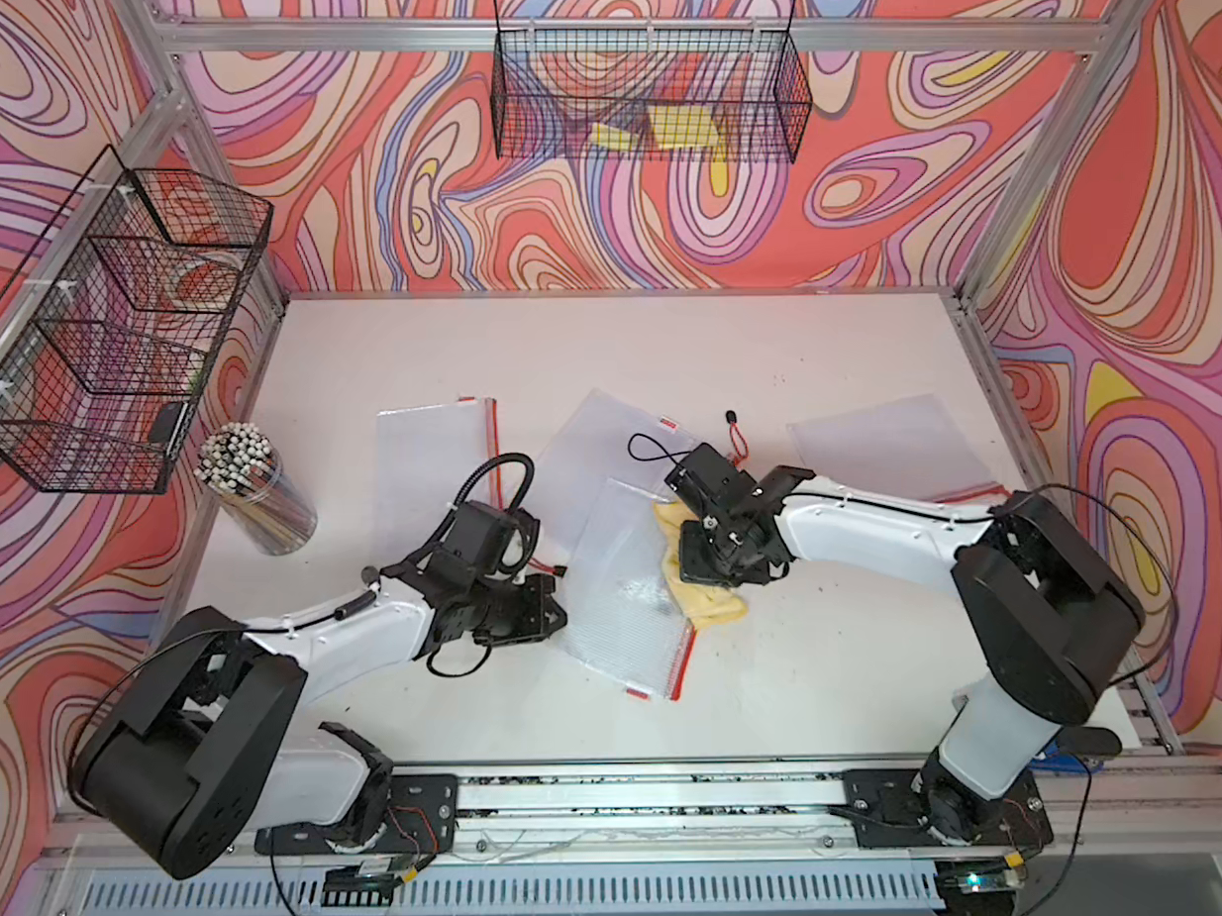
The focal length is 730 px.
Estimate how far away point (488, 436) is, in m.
1.047
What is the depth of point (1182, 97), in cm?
82.2
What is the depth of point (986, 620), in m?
0.478
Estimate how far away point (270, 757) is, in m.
0.452
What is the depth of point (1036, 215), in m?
1.099
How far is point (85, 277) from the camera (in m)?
0.756
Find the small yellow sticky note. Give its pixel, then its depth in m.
(616, 137), 0.839 m
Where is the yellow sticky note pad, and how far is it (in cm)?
(675, 124), 91.5 cm
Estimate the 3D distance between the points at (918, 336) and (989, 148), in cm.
30.3
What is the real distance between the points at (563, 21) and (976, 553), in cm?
76.8
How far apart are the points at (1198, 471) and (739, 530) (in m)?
0.551
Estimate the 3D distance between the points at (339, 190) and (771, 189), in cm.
66.7
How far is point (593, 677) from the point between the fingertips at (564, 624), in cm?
6.8
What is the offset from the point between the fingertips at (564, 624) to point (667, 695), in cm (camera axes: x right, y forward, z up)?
11.8, -4.4, -6.5
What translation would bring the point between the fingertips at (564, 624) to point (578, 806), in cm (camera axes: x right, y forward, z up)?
1.8, -10.3, -15.5
